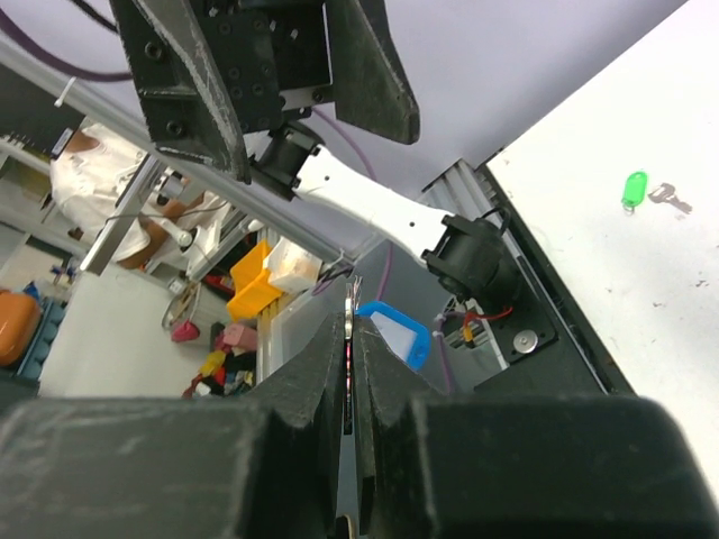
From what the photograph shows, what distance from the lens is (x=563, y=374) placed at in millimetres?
485

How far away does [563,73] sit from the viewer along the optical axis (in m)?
0.691

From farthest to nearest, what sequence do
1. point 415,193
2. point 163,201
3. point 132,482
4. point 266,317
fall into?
point 266,317 > point 163,201 > point 415,193 > point 132,482

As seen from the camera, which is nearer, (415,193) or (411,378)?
(411,378)

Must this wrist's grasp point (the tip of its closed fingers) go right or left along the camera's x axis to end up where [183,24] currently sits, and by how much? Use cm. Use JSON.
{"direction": "left", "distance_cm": 5.4}

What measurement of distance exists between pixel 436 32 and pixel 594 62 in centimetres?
26.6

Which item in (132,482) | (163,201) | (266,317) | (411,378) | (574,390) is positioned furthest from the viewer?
(266,317)

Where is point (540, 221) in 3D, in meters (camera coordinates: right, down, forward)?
(0.251, -0.063, 0.603)

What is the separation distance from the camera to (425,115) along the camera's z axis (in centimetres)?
71.0

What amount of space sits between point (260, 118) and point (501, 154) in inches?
23.58

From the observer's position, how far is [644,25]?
652 millimetres

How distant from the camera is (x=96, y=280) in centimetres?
258.2

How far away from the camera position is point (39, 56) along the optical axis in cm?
54.8

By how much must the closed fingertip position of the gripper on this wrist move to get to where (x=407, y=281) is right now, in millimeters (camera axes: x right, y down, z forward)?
(86, 3, 586)

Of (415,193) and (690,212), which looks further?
(415,193)

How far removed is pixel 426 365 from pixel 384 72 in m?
0.522

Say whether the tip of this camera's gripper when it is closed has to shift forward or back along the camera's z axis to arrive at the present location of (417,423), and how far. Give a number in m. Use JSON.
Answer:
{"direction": "back", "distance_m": 0.111}

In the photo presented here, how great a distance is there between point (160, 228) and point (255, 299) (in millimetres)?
613

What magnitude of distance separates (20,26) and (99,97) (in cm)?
10.7

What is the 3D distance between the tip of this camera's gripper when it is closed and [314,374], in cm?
5.8

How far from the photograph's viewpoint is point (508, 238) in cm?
63.4

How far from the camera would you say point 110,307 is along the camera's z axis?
253.8 centimetres

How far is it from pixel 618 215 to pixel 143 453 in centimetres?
60.1

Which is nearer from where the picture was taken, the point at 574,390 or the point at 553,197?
the point at 574,390

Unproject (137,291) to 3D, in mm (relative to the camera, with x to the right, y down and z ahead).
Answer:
(-1373, 146, 2751)

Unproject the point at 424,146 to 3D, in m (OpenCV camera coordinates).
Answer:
(0.113, -0.206, 0.750)

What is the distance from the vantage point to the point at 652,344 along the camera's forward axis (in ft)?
1.440
